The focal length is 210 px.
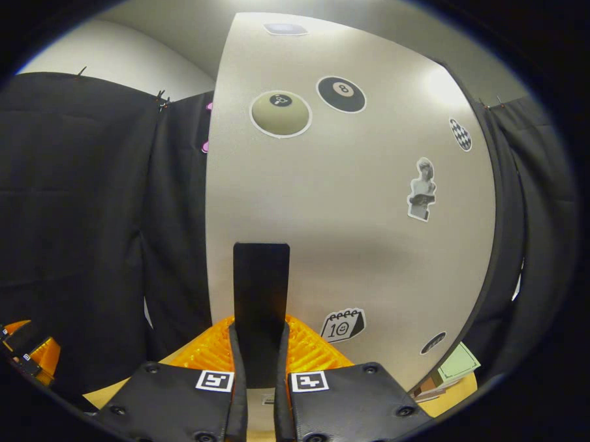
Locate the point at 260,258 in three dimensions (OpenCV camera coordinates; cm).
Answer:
(-1.9, 2.4, 11.2)

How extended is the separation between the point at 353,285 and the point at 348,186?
0.09m

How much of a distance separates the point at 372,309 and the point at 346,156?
0.15 m

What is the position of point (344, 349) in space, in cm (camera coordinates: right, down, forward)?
(5.4, 13.8, 16.0)

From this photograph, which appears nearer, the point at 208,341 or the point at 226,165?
the point at 208,341

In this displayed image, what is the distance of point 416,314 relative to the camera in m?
0.17

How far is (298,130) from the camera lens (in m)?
0.14

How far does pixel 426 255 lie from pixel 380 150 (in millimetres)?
116

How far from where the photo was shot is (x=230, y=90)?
13.3 centimetres

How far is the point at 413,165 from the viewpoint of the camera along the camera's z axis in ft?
0.53

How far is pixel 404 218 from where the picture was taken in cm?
16.3

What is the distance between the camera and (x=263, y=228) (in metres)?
0.14

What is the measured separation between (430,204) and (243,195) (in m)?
0.17

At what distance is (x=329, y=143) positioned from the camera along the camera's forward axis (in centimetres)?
14.6

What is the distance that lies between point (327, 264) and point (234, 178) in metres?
0.10

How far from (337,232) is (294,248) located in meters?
0.04

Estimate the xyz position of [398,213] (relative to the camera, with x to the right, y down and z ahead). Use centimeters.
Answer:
(8.9, -0.8, 16.1)

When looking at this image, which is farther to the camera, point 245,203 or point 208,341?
point 245,203

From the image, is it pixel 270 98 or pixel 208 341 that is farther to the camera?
pixel 270 98

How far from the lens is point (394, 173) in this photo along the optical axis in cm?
15.9

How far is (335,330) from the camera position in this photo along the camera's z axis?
157 millimetres
